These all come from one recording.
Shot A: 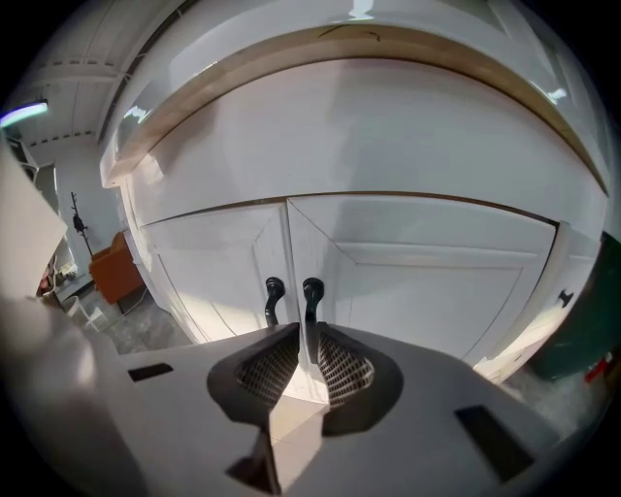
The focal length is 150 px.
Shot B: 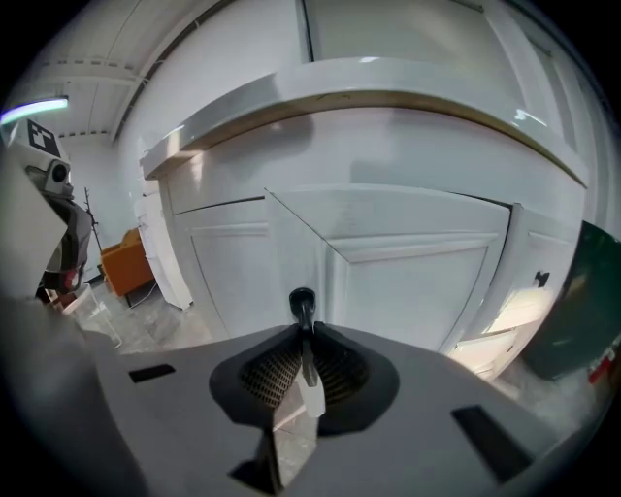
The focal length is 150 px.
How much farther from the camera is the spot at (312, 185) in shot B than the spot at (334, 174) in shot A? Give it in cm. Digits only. 7.4
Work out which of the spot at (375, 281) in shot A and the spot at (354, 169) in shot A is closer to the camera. spot at (354, 169) in shot A
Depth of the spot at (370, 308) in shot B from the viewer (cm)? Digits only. 18.6
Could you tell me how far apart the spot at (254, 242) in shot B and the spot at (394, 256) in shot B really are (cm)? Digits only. 18.0
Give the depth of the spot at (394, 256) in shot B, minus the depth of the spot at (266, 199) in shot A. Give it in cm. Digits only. 6.0
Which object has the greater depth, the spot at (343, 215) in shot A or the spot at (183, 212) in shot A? spot at (183, 212) in shot A
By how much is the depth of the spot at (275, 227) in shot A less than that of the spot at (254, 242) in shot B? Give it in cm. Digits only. 10.1
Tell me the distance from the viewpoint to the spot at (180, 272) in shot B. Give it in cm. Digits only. 30.3
